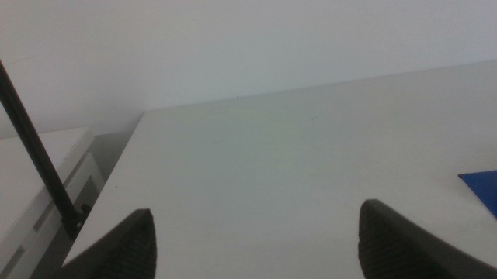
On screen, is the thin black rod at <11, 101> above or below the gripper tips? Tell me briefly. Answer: In the 2D image, the thin black rod at <11, 101> is above the gripper tips.
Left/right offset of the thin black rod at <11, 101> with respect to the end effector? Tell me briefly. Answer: About 28.2 centimeters to the left, I think.
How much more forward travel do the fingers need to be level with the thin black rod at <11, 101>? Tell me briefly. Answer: Estimated 30.4 centimeters.
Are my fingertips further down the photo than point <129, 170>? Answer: Yes.
